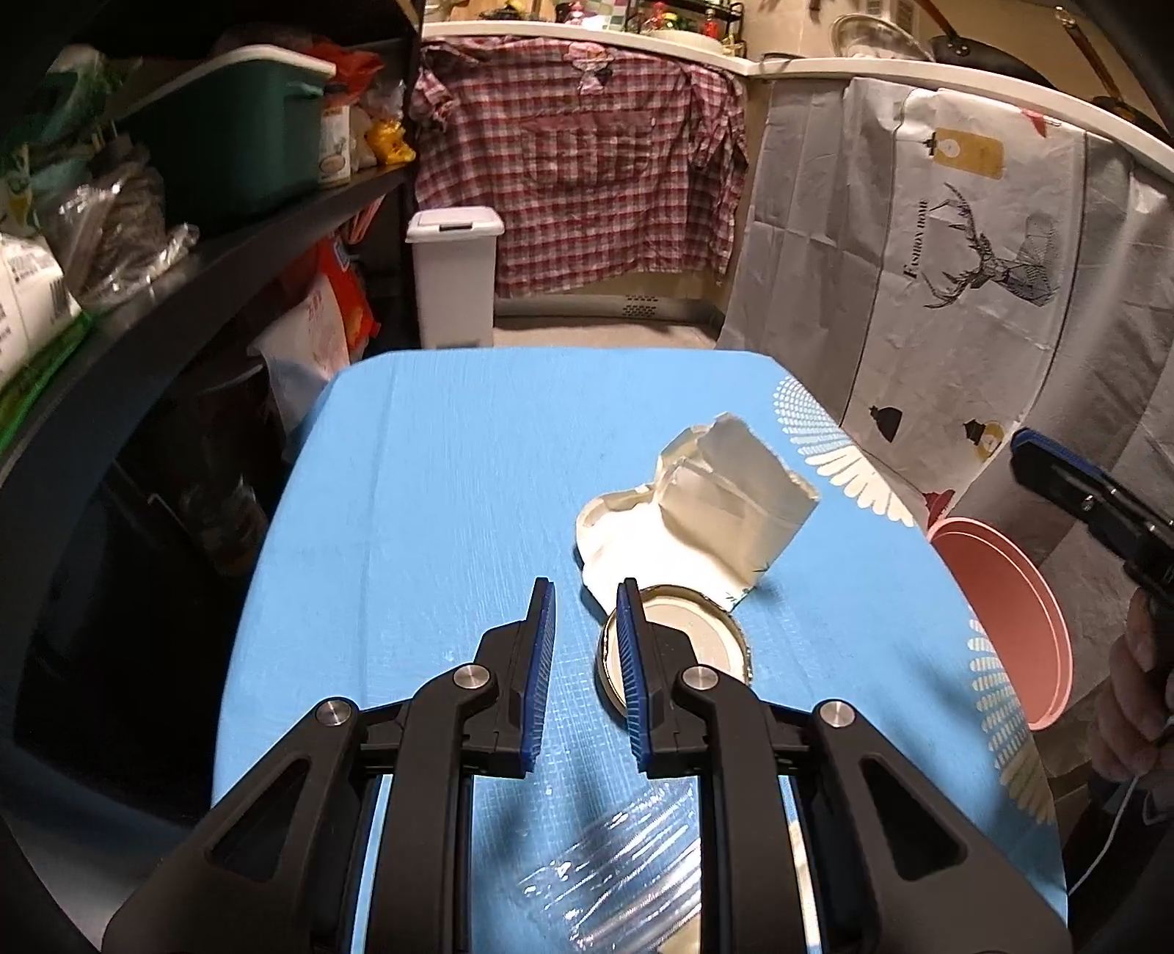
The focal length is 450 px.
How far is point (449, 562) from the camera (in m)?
0.234
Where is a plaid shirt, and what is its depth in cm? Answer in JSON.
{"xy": [588, 162], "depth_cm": 87.6}
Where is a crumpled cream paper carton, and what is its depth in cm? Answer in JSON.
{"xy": [705, 507], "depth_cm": 24.3}
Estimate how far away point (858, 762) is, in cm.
5.1
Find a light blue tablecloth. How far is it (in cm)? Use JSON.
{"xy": [441, 478], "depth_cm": 28.1}
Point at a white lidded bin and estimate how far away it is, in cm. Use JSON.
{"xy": [453, 276], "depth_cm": 81.4}
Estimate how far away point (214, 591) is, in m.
0.299
